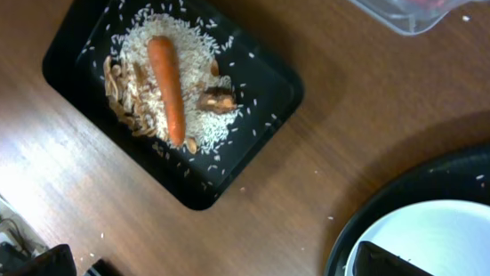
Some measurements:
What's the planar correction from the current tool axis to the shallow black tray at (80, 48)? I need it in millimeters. left: 177 mm; up: 34 mm
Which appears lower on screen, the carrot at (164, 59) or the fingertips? the fingertips
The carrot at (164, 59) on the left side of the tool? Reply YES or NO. YES
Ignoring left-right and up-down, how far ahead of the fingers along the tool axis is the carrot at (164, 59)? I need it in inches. roughly 10.4 in
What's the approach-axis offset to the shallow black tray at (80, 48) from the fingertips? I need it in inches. roughly 12.7 in
